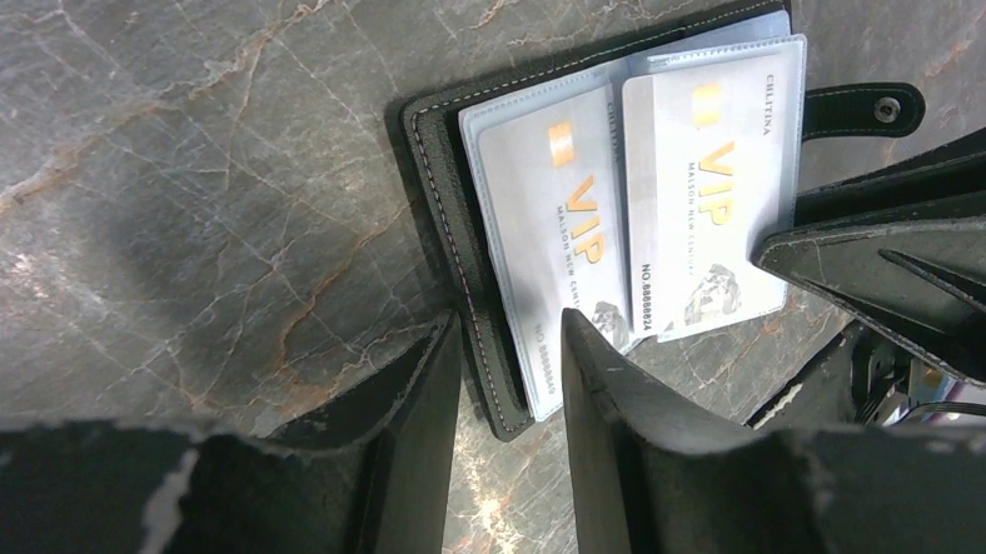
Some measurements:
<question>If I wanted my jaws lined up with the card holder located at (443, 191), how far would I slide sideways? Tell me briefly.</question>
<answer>Best guess: 1.6 centimetres left.</answer>
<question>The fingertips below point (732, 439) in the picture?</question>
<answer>No.</answer>
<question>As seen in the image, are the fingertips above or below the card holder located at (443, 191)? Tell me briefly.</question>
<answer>In the image, the fingertips are below the card holder located at (443, 191).</answer>
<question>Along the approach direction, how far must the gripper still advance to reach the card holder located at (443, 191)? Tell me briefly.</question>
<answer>About 1.8 centimetres.</answer>
